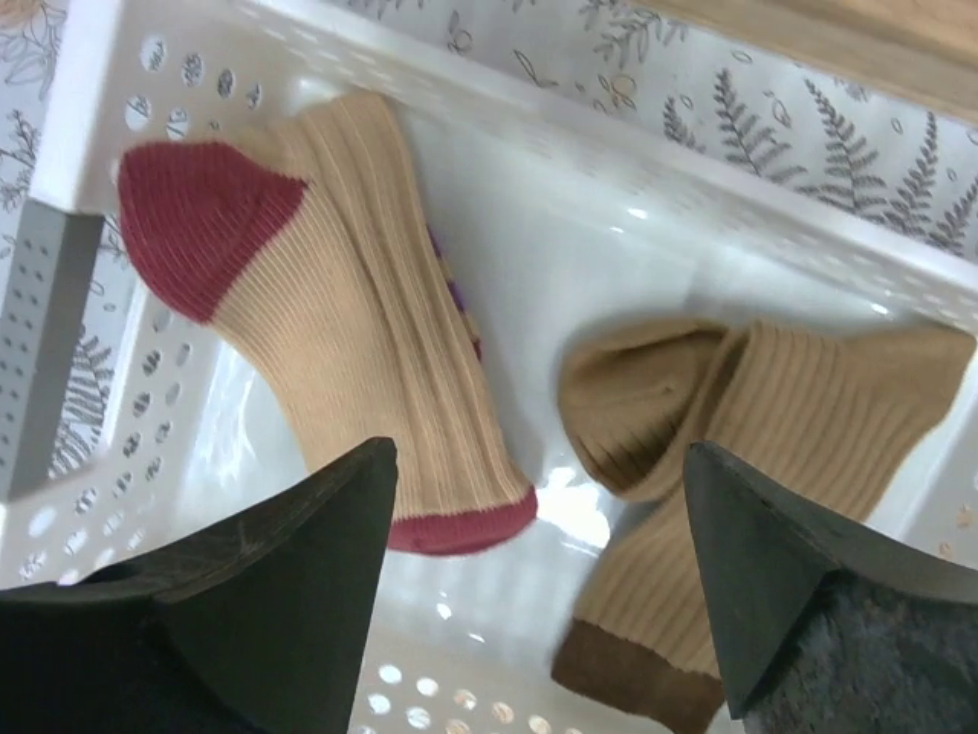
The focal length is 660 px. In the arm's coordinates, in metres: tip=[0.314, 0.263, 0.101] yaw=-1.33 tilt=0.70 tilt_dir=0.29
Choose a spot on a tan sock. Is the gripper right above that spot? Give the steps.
Tan sock: pixel (272, 214)
Going straight down, the gripper lands at: (552, 379)
Error right in the image ≈ -0.076 m
Error up in the image ≈ 0.057 m
Image right, in the arm's axes = (cos(yaw), sin(yaw)) = (cos(-1.33), sin(-1.33)) = (0.238, -0.971)
Image up, in the arm's axes = (-sin(yaw), cos(yaw)) = (0.971, 0.238)
Move = error right × image right + error up × image up = -0.076 × (0.238, -0.971) + 0.057 × (0.971, 0.238) = (0.037, 0.087) m
Goal = tip + move = (0.314, 0.263) + (0.037, 0.087) = (0.351, 0.350) m
Length of the move = √(0.037² + 0.087²) = 0.095 m
Lined up (within 0.02 m)? 0.095 ≥ 0.02, so no
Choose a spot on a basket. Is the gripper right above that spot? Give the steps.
Basket: pixel (601, 228)
Going straight down, the gripper lands at: (552, 379)
Error right in the image ≈ 0.017 m
Error up in the image ≈ 0.053 m
Image right, in the arm's axes = (cos(yaw), sin(yaw)) = (cos(-1.33), sin(-1.33)) = (0.238, -0.971)
Image up, in the arm's axes = (-sin(yaw), cos(yaw)) = (0.971, 0.238)
Move = error right × image right + error up × image up = 0.017 × (0.238, -0.971) + 0.053 × (0.971, 0.238) = (0.056, -0.004) m
Goal = tip + move = (0.314, 0.263) + (0.056, -0.004) = (0.370, 0.259) m
Length of the move = √(0.056² + (-0.004)²) = 0.056 m
Lined up (within 0.02 m)? 0.056 ≥ 0.02, so no
